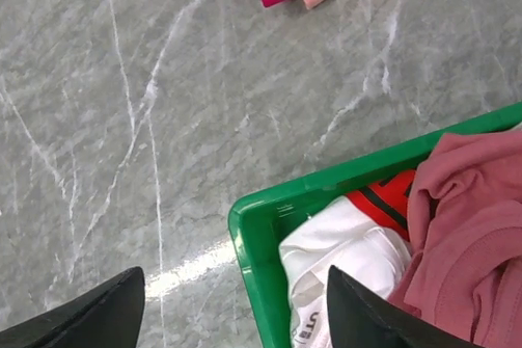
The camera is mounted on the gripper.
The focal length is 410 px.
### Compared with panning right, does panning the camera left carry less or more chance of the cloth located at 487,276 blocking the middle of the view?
less

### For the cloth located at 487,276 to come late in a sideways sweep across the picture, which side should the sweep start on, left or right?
left

